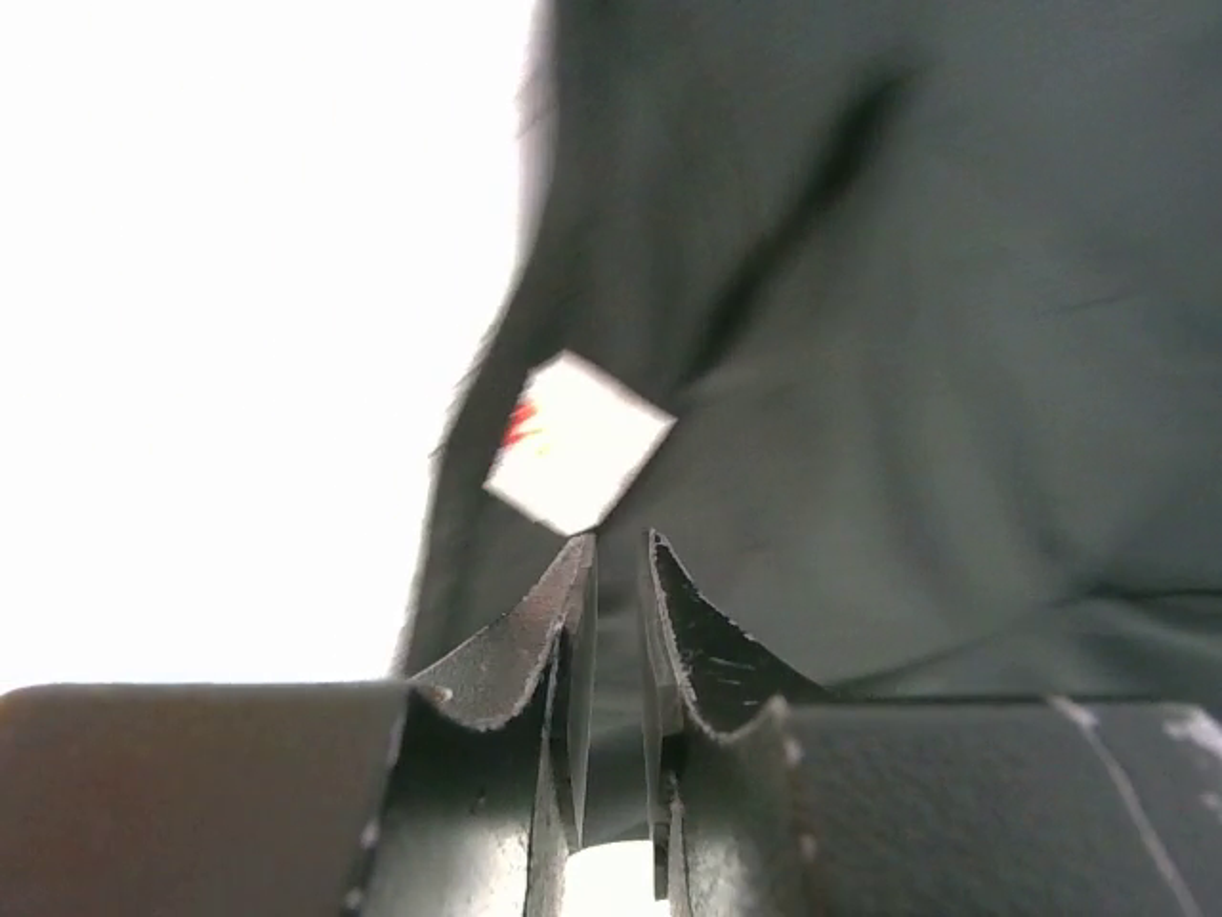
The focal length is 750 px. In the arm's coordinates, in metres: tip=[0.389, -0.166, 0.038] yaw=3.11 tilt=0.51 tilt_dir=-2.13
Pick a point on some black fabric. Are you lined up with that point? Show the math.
Black fabric: pixel (898, 405)
Going straight down, the gripper lands at: (583, 495)
Error right in the picture ≈ 0.079 m
Error up in the picture ≈ 0.014 m
Picture right, in the arm's axes = (cos(yaw), sin(yaw)) = (cos(3.11), sin(3.11)) = (-1.000, 0.032)
Picture up, in the arm's axes = (-sin(yaw), cos(yaw)) = (-0.032, -1.000)
Move = error right × picture right + error up × picture up = 0.079 × (-1.000, 0.032) + 0.014 × (-0.032, -1.000) = (-0.079, -0.011) m
Target = tip + move = (0.389, -0.166) + (-0.079, -0.011) = (0.310, -0.177) m
Distance to move = √((-0.079)² + (-0.011)²) = 0.080 m
Lined up (within 0.02 m)? 0.080 ≥ 0.02, so no
